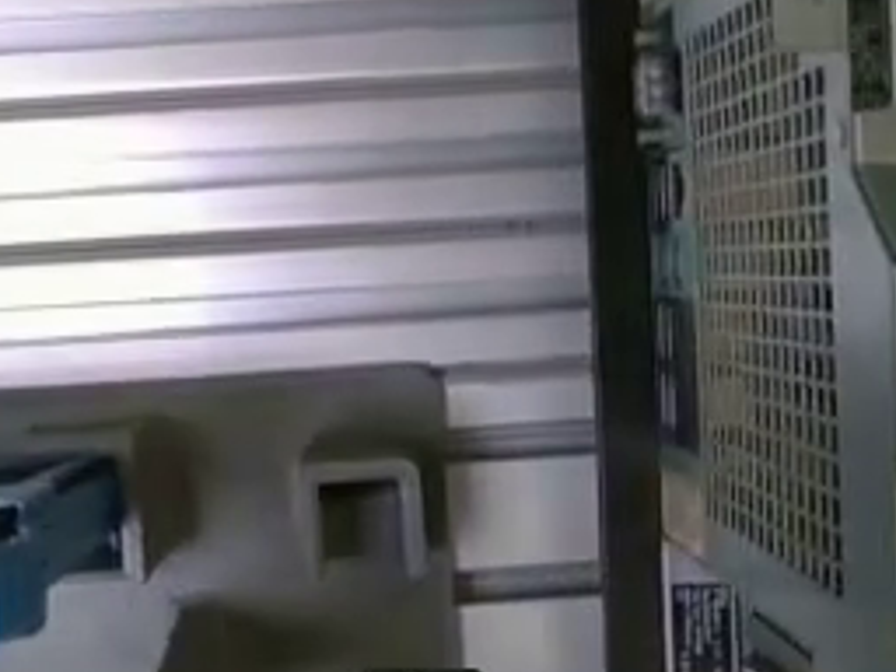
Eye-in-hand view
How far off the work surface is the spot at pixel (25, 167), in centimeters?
0.0 cm
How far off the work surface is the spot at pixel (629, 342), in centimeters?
1.6 cm
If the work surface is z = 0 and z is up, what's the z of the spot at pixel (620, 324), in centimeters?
1.5 cm
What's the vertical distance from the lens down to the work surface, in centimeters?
37.6 cm
